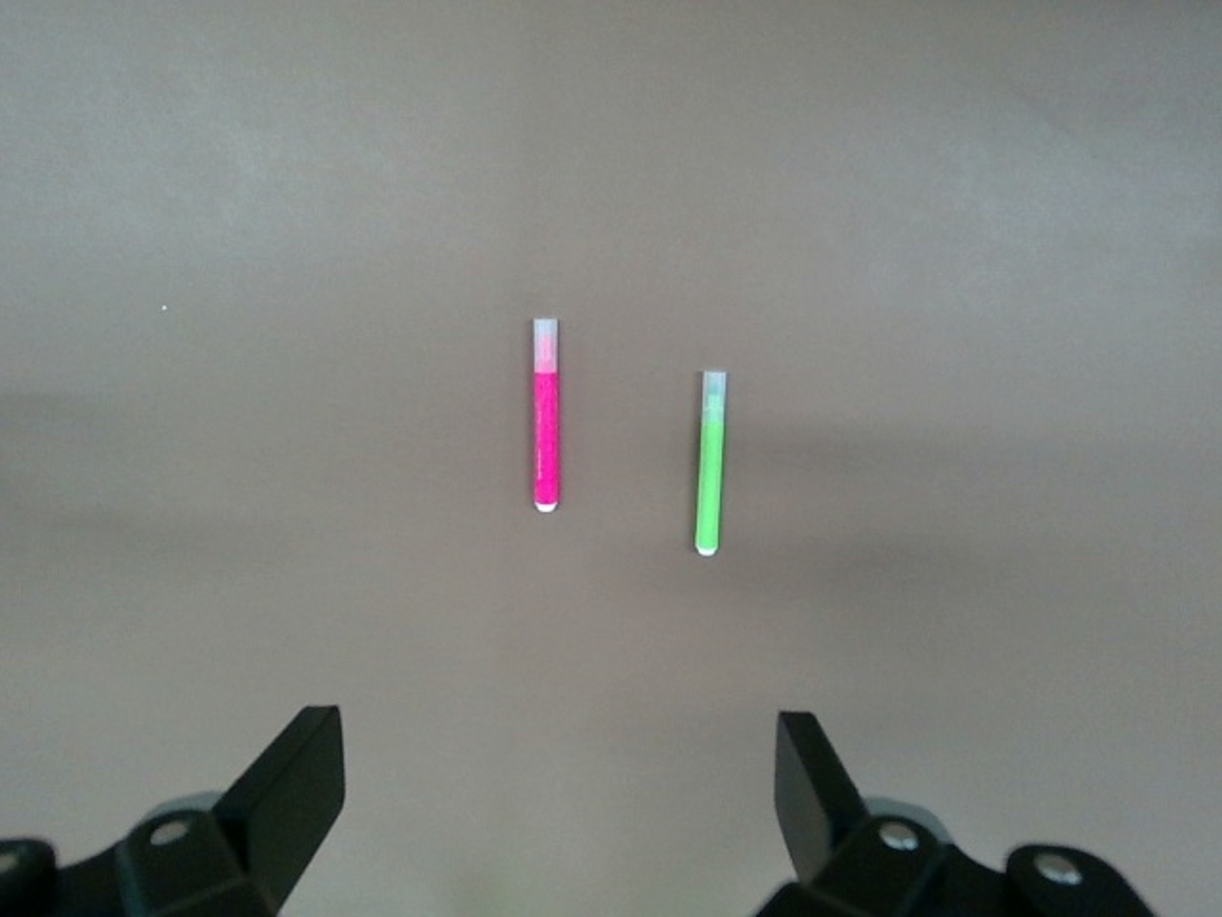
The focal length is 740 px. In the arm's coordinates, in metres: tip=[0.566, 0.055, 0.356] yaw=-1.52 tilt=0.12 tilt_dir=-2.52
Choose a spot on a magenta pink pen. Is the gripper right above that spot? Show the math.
Magenta pink pen: pixel (545, 325)
Going straight down, the gripper lands at: (561, 437)
Offset right in the picture ~ -0.009 m
Offset up in the picture ~ 0.077 m
Picture right, in the arm's axes = (cos(yaw), sin(yaw)) = (cos(-1.52), sin(-1.52)) = (0.051, -0.999)
Picture up, in the arm's axes = (-sin(yaw), cos(yaw)) = (0.999, 0.051)
Move = offset right * picture right + offset up * picture up = -0.009 * (0.051, -0.999) + 0.077 * (0.999, 0.051) = (0.076, 0.013) m
Goal = tip + move = (0.566, 0.055) + (0.076, 0.013) = (0.642, 0.068) m
Length of the move = sqrt(0.076**2 + 0.013**2) = 0.077 m
Lined up (within 0.02 m)? 0.077 >= 0.02, so no
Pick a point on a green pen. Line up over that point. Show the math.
Green pen: pixel (715, 377)
Going straight down, the gripper lands at: (561, 437)
Offset right in the picture ~ 0.106 m
Offset up in the picture ~ 0.041 m
Picture right, in the arm's axes = (cos(yaw), sin(yaw)) = (cos(-1.52), sin(-1.52)) = (0.051, -0.999)
Picture up, in the arm's axes = (-sin(yaw), cos(yaw)) = (0.999, 0.051)
Move = offset right * picture right + offset up * picture up = 0.106 * (0.051, -0.999) + 0.041 * (0.999, 0.051) = (0.046, -0.104) m
Goal = tip + move = (0.566, 0.055) + (0.046, -0.104) = (0.612, -0.049) m
Length of the move = sqrt(0.046**2 + (-0.104)**2) = 0.114 m
Lined up before moving (within 0.02 m)? 0.114 >= 0.02, so no
